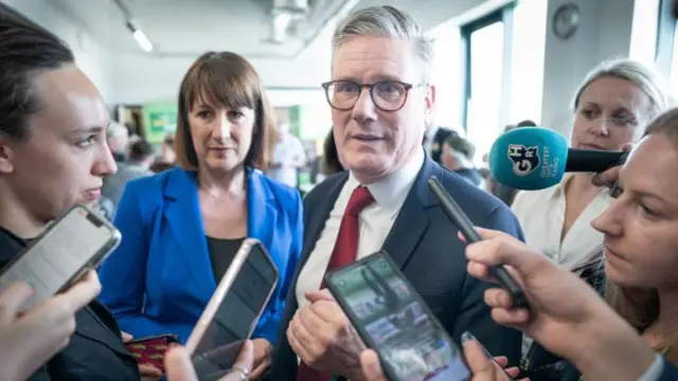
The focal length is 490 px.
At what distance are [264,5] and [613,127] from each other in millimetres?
5461

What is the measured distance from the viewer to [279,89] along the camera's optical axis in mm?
8969

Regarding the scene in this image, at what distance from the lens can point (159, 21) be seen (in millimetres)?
6832

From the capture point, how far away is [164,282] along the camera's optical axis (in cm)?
144

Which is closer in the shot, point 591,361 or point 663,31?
point 591,361

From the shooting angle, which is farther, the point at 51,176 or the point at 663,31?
the point at 663,31

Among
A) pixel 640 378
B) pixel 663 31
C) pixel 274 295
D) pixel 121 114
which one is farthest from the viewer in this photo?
pixel 121 114

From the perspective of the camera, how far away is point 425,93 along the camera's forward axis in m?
1.21

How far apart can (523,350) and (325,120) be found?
23.8 feet

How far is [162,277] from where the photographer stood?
4.73 feet

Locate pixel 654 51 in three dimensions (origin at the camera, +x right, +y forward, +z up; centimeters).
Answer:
(170, 262, 75)

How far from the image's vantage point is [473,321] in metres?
1.02

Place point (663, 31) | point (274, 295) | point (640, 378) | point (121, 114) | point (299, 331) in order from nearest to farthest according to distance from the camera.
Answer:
point (640, 378)
point (299, 331)
point (274, 295)
point (663, 31)
point (121, 114)

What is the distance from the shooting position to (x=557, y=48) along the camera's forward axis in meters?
3.31

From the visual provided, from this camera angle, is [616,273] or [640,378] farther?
[616,273]

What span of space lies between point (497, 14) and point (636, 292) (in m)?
4.72

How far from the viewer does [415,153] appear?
1.23 metres

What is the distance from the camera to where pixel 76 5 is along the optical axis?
5809 mm

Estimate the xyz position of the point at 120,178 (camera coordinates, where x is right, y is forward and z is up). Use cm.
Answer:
(-143, 319, 8)

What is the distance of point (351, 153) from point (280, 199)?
1.97ft

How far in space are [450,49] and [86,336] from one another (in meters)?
5.88

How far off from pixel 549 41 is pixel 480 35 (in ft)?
8.05

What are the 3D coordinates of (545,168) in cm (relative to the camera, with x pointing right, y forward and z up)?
(42, 100, 4)
